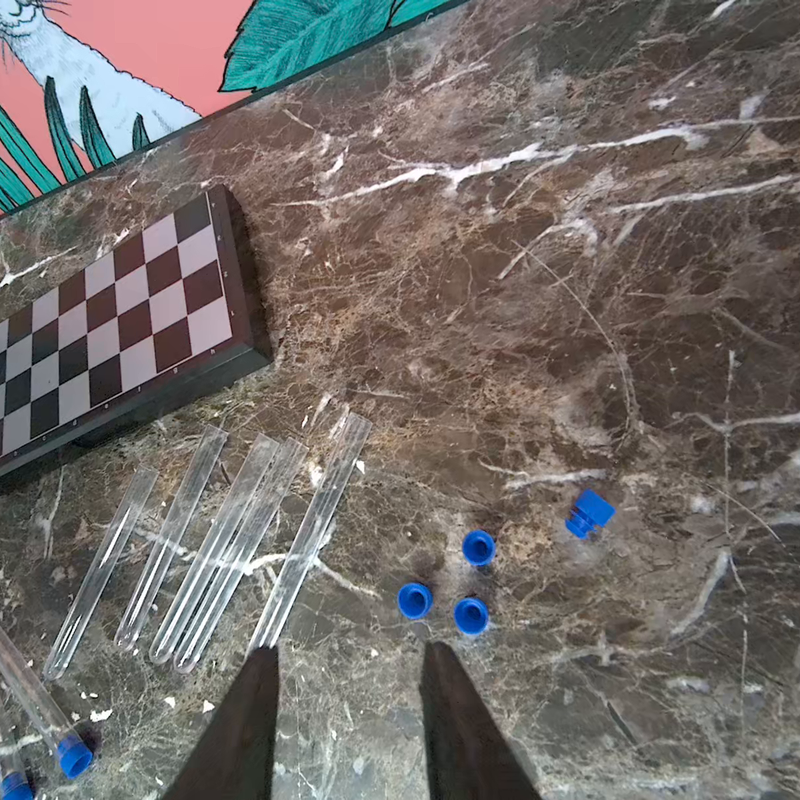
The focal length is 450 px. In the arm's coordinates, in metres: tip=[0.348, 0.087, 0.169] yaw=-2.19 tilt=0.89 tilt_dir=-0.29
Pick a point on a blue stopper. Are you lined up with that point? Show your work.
Blue stopper: pixel (413, 595)
Where the gripper would land if lowered vertically: (453, 626)
Offset right in the picture ≈ -0.019 m
Offset up in the picture ≈ 0.013 m
Picture right, in the arm's axes = (cos(yaw), sin(yaw)) = (cos(-2.19), sin(-2.19)) = (-0.580, -0.814)
Picture up, in the arm's axes = (-sin(yaw), cos(yaw)) = (0.814, -0.580)
Move = offset right · picture right + offset up · picture up = -0.019 · (-0.580, -0.814) + 0.013 · (0.814, -0.580) = (0.022, 0.008) m
New position = tip + move = (0.348, 0.087) + (0.022, 0.008) = (0.370, 0.095) m
Length of the move = √(0.022² + 0.008²) = 0.023 m
Lined up (within 0.02 m)? 0.023 ≥ 0.02, so no
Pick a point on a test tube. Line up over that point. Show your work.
Test tube: pixel (120, 529)
Where the gripper would land if lowered vertically: (453, 626)
Offset right in the picture ≈ -0.241 m
Offset up in the picture ≈ 0.054 m
Picture right, in the arm's axes = (cos(yaw), sin(yaw)) = (cos(-2.19), sin(-2.19)) = (-0.580, -0.814)
Picture up, in the arm's axes = (-sin(yaw), cos(yaw)) = (0.814, -0.580)
Move = offset right · picture right + offset up · picture up = -0.241 · (-0.580, -0.814) + 0.054 · (0.814, -0.580) = (0.184, 0.165) m
New position = tip + move = (0.348, 0.087) + (0.184, 0.165) = (0.532, 0.252) m
Length of the move = √(0.184² + 0.165²) = 0.247 m
Already lined up (within 0.02 m)? 0.247 ≥ 0.02, so no
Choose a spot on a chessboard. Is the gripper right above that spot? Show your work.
Chessboard: pixel (147, 331)
Where the gripper would land if lowered vertically: (453, 626)
Offset right in the picture ≈ -0.208 m
Offset up in the picture ≈ 0.183 m
Picture right, in the arm's axes = (cos(yaw), sin(yaw)) = (cos(-2.19), sin(-2.19)) = (-0.580, -0.814)
Picture up, in the arm's axes = (-sin(yaw), cos(yaw)) = (0.814, -0.580)
Move = offset right · picture right + offset up · picture up = -0.208 · (-0.580, -0.814) + 0.183 · (0.814, -0.580) = (0.270, 0.063) m
New position = tip + move = (0.348, 0.087) + (0.270, 0.063) = (0.618, 0.150) m
Length of the move = √(0.270² + 0.063²) = 0.277 m
Lined up (within 0.02 m)? 0.277 ≥ 0.02, so no
